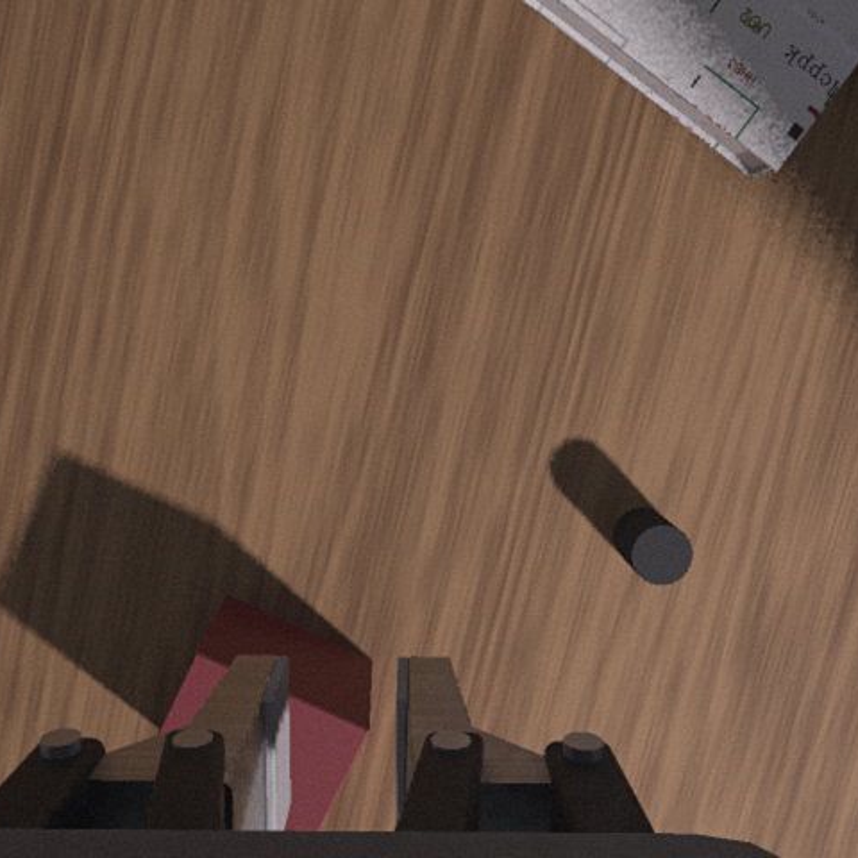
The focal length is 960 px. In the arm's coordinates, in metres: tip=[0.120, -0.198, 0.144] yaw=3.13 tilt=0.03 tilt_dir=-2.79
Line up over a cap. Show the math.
Cap: pixel (653, 546)
Where the gripper would land: (365, 513)
Offset right in the image ≈ 0.081 m
Offset up in the image ≈ -0.004 m
Image right, in the arm's axes = (cos(yaw), sin(yaw)) = (cos(3.13), sin(3.13)) = (-1.000, 0.012)
Image up, in the arm's axes = (-sin(yaw), cos(yaw)) = (-0.012, -1.000)
Move = offset right × image right + offset up × image up = 0.081 × (-1.000, 0.012) + (-0.004) × (-0.012, -1.000) = (-0.081, 0.005) m
Goal = tip + move = (0.120, -0.198) + (-0.081, 0.005) = (0.039, -0.193) m
Length of the move = √((-0.081)² + 0.005²) = 0.081 m
Lined up to begin with (within 0.02 m)? 0.081 ≥ 0.02, so no
